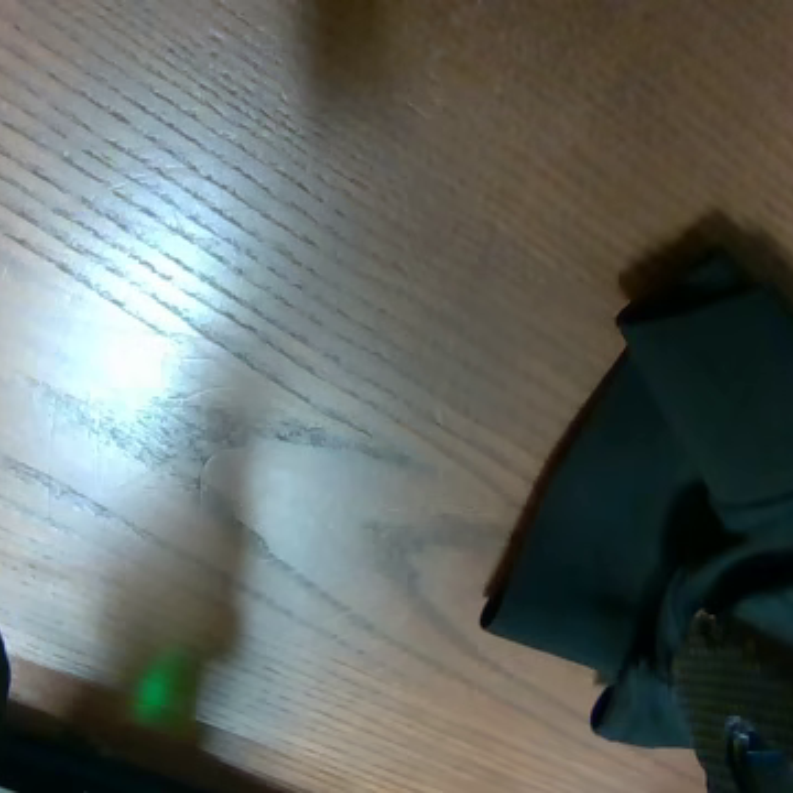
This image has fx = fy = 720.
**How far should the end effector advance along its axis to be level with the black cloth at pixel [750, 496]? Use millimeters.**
approx. 98 millimeters

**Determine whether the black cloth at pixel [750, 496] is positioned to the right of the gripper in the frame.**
yes

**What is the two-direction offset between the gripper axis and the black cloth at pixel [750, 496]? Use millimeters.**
116 millimeters to the right and 42 millimeters down

